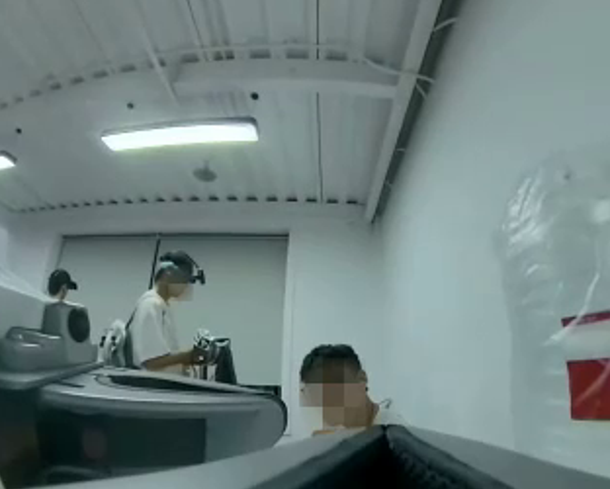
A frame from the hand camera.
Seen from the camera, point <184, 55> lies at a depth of 7 ft.
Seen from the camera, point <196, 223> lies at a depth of 13 ft.
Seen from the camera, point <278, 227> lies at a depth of 12 ft.
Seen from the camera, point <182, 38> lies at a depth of 6 ft.
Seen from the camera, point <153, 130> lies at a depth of 8 ft.
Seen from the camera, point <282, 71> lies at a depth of 6 ft.
